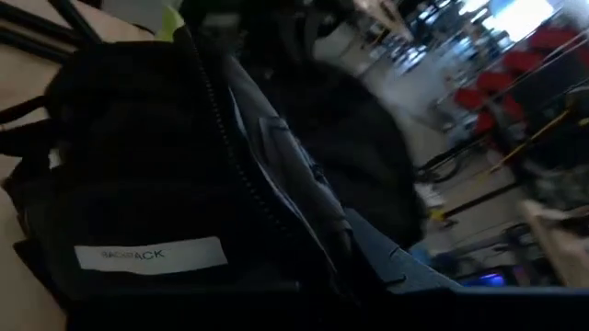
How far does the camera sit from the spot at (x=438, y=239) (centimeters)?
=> approximately 246.4 centimeters
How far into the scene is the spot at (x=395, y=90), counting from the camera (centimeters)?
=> approximately 357.1 centimeters
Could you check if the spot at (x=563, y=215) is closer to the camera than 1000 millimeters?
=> no
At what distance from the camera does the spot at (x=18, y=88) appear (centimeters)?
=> approximately 46.5 centimeters
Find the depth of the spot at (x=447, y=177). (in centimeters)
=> approximately 281.7 centimeters
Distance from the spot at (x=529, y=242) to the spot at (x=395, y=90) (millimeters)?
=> approximately 2064 millimeters
